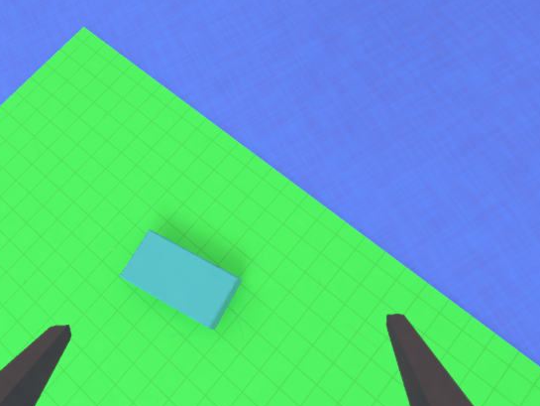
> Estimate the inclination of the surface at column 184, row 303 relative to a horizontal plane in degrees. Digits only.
0
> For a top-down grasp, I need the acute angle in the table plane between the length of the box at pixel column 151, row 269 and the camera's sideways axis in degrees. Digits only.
29
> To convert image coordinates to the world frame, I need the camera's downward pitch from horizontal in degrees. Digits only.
70
